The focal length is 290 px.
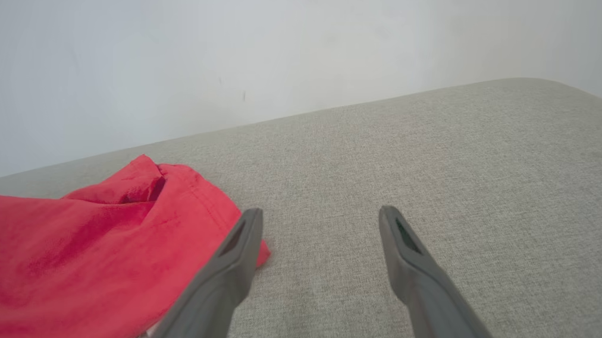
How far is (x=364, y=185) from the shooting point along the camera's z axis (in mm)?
234

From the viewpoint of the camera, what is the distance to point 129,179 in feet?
0.949

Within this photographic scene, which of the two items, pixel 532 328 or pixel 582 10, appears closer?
pixel 532 328

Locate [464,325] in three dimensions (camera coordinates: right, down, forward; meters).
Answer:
(0.037, 0.035, 0.057)

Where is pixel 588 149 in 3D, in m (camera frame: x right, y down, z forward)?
(0.242, -0.018, 0.218)

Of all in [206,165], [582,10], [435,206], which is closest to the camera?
[435,206]

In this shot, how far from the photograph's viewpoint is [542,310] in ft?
0.409

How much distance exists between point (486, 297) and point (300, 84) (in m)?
0.516

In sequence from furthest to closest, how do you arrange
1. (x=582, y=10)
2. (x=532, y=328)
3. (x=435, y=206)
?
(x=582, y=10) → (x=435, y=206) → (x=532, y=328)

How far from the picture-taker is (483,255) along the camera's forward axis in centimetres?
15.7

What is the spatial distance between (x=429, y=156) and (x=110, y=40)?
0.586 meters

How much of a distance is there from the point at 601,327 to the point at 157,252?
0.910ft

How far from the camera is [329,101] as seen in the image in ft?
1.969

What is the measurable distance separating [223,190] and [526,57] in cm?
61.8

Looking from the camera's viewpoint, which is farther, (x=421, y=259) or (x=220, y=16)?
(x=220, y=16)

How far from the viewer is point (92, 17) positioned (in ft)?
1.811

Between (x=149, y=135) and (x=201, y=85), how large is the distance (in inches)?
6.43

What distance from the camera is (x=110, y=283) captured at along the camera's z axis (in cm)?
21.2

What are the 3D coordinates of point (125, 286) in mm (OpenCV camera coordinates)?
(-123, 83, 206)

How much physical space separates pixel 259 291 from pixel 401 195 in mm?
123

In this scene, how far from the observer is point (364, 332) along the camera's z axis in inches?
5.39

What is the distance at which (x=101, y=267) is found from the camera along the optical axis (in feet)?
0.731
